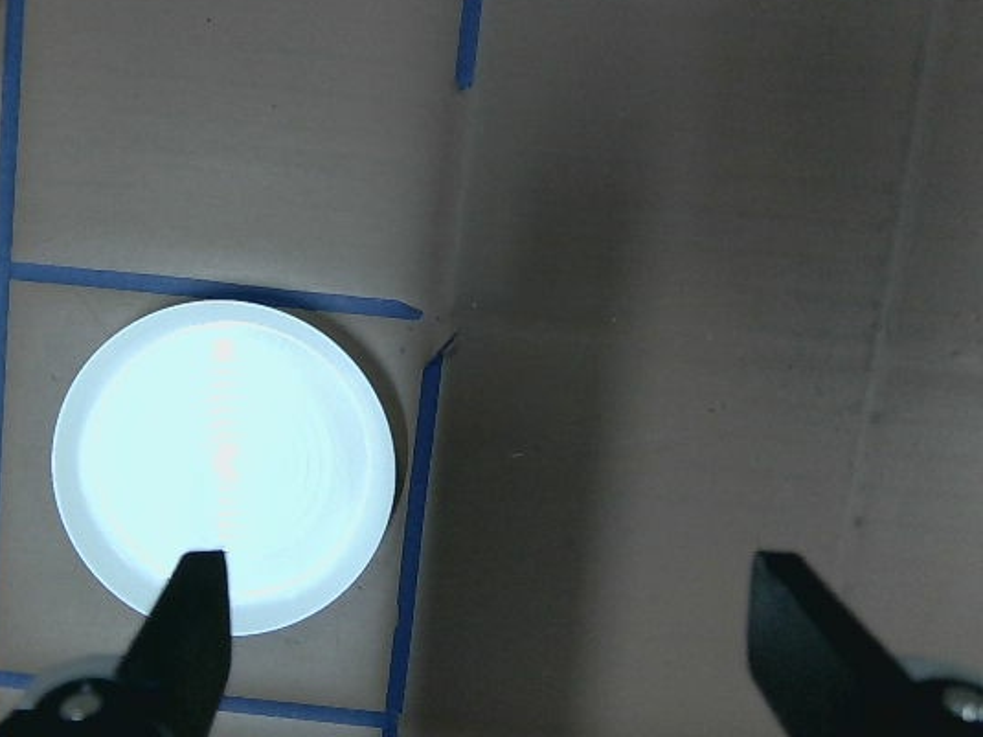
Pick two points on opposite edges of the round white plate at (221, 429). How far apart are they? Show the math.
Real size: about 18.1 cm
Edge pixels: (58, 426), (391, 503)
Apparent size = sqrt((391 - 58)^2 + (503 - 426)^2) = 342 px
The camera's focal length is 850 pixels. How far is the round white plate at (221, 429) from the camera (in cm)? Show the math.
Depth = focal length * real size / apparent size = 850 * 18.1 / 342 = 45.0 cm
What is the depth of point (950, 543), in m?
0.464
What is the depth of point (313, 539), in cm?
46.5
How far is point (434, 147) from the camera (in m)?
0.447
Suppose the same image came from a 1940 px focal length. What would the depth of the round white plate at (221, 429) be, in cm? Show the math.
Depth = focal length * real size / apparent size = 1940 * 18.1 / 342 = 102.7 cm
